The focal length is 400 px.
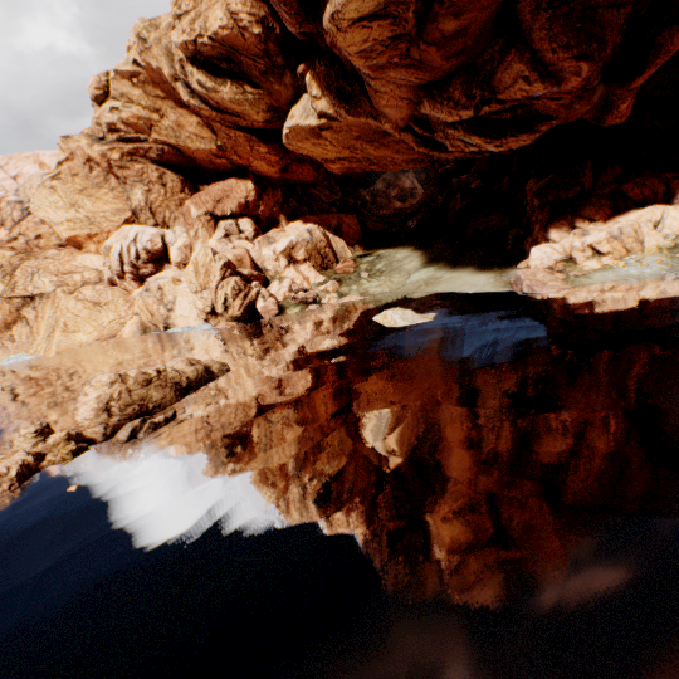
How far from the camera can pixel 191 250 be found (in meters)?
48.2

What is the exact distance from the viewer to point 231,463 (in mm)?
14197

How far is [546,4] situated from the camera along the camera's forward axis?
22.9 meters

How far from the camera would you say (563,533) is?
28.7 ft

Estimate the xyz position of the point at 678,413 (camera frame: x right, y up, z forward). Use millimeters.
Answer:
(9680, -2110, 12072)

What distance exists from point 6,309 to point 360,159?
168ft

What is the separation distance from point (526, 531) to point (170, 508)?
32.6 feet

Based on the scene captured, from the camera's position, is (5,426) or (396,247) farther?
(396,247)

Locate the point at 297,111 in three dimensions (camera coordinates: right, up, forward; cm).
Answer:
(-405, 2153, 3768)

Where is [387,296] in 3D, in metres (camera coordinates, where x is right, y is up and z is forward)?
(4.57, 4.16, 38.95)

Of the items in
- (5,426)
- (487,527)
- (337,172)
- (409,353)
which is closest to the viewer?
(487,527)

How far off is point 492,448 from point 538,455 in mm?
1220

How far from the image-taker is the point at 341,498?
11.2 metres

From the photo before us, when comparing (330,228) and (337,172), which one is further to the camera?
(330,228)

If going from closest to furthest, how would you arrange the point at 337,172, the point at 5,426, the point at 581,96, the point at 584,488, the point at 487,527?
the point at 487,527 < the point at 584,488 < the point at 5,426 < the point at 581,96 < the point at 337,172

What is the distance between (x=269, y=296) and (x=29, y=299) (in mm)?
38960

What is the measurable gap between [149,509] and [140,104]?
2061 inches

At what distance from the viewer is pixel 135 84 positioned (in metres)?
45.8

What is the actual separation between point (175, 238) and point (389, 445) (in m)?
46.1

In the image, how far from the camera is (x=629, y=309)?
69.8ft

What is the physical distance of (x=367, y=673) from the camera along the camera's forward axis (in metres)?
6.73

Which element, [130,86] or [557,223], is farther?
[130,86]

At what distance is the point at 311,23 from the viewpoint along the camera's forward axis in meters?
29.6
